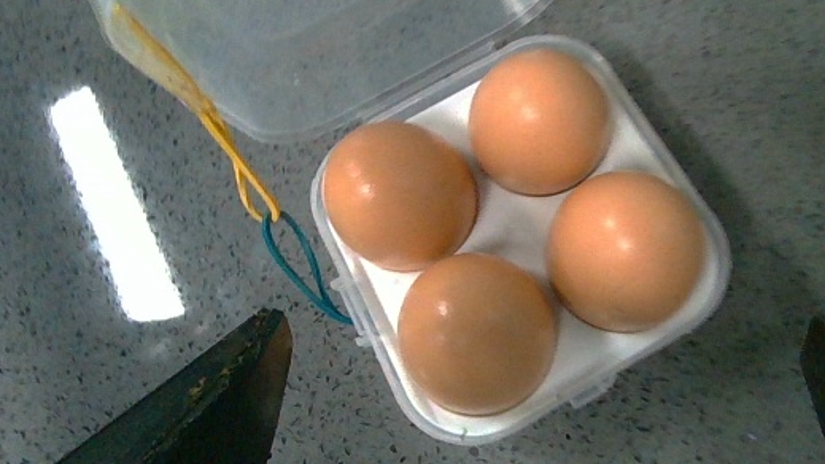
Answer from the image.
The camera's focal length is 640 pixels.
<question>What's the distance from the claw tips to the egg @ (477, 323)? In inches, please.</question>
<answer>2.0</answer>
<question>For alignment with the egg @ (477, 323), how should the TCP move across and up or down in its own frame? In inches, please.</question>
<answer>0.4 left; 1.3 down</answer>
